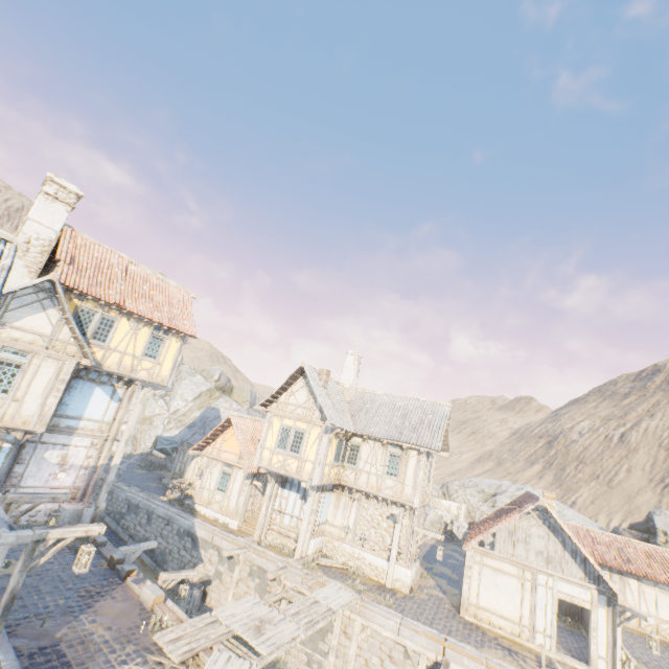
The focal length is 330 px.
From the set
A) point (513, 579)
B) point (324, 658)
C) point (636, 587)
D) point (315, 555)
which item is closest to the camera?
point (324, 658)

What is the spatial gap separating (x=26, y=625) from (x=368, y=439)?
15090 millimetres

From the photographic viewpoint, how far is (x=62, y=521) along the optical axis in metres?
14.0

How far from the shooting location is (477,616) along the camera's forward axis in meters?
15.5

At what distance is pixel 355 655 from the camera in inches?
545

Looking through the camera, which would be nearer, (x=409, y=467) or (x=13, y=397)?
(x=13, y=397)

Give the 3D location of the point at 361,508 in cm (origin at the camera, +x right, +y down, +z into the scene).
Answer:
(154, 1002, 1927)

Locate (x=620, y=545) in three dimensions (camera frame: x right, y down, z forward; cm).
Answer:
(1902, 1401, 2225)

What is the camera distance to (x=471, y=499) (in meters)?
34.1

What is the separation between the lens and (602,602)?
1402 centimetres

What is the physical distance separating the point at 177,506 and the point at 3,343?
46.3 ft

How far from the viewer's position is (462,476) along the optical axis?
75500 mm

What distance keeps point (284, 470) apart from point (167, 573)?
658cm

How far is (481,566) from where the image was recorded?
16016 millimetres

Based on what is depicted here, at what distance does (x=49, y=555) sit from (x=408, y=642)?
13011 millimetres

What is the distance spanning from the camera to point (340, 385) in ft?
75.6

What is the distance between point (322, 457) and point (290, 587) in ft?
18.3

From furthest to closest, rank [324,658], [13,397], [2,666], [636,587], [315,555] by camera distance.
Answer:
[636,587] > [315,555] > [324,658] > [13,397] > [2,666]

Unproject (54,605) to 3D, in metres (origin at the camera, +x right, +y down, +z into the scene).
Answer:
(-8.24, 7.99, 9.85)

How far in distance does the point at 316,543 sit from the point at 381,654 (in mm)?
5866

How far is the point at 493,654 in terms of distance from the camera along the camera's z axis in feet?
42.8

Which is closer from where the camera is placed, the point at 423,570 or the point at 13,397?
the point at 13,397

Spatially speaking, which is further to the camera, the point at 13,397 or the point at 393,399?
the point at 393,399
